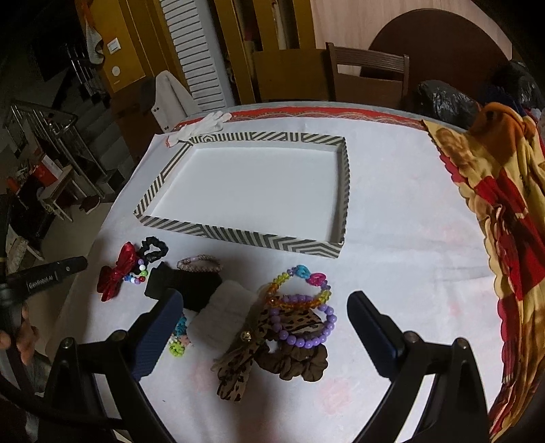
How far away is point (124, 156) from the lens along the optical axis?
2.016 meters

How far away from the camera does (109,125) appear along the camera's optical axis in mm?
1873

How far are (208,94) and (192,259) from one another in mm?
1075

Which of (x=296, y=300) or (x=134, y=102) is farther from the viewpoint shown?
(x=134, y=102)

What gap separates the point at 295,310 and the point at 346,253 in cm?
10.2

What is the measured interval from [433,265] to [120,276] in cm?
45.4

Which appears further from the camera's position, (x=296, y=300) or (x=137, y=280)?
(x=137, y=280)

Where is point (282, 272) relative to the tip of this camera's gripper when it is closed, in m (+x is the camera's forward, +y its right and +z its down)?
(0.121, 0.023, 0.012)

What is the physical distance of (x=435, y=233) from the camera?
0.780 feet

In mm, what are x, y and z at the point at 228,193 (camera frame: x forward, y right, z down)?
(340, -58, -66)

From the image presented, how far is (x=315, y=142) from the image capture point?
35.4cm

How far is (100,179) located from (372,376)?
2.612 metres

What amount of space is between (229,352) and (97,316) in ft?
0.829

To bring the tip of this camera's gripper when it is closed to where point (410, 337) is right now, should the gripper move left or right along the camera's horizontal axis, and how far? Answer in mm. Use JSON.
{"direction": "right", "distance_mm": 58}

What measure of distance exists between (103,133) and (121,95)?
5.409 ft

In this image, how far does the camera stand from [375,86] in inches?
25.58

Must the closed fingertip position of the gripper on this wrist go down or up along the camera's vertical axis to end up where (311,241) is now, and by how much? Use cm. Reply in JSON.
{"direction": "up", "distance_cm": 2.7}

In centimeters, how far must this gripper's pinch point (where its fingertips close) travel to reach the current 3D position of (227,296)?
9.2

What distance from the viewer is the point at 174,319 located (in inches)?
3.65

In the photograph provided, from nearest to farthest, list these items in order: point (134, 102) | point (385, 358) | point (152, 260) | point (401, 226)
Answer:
point (385, 358) < point (401, 226) < point (152, 260) < point (134, 102)

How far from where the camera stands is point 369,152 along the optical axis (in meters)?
0.354

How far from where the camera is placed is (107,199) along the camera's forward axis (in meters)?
1.790

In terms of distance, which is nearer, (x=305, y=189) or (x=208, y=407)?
(x=208, y=407)

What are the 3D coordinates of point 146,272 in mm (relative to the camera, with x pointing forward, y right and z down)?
(276, -175, 60)

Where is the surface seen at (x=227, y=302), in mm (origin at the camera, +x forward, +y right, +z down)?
(204, -37, 71)

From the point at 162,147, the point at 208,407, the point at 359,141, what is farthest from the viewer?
the point at 162,147

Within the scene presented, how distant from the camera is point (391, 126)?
408 mm
